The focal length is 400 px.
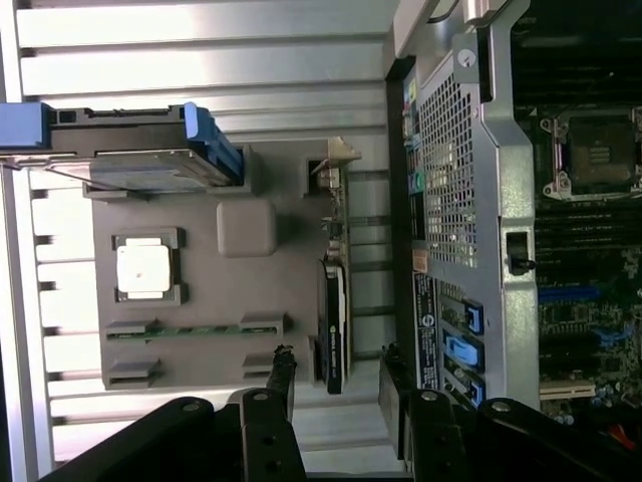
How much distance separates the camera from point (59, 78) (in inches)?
13.20

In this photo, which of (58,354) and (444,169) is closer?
(444,169)

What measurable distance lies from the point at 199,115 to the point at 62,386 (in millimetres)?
300

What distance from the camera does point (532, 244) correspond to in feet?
0.594

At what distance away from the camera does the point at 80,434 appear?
1.139 feet

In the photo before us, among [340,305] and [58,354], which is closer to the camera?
[340,305]

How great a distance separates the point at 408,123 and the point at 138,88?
0.231 meters

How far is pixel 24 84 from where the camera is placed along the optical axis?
33.5 cm

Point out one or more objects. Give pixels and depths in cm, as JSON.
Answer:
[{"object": "card", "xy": [335, 322], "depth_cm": 26.7}, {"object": "silvery metal bracket", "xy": [337, 162], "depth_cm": 23.3}]

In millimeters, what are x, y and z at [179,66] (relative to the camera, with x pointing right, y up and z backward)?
(-121, 154, -337)

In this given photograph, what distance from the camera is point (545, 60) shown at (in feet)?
1.066

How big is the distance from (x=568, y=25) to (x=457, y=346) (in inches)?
10.36

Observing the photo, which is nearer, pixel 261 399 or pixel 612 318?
pixel 261 399

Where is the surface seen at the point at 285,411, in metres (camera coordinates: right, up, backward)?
(-0.010, -0.045, -0.108)

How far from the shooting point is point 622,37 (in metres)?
0.321

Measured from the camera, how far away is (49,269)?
0.339 meters

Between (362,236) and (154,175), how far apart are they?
17.8cm

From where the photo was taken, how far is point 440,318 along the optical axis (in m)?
0.326
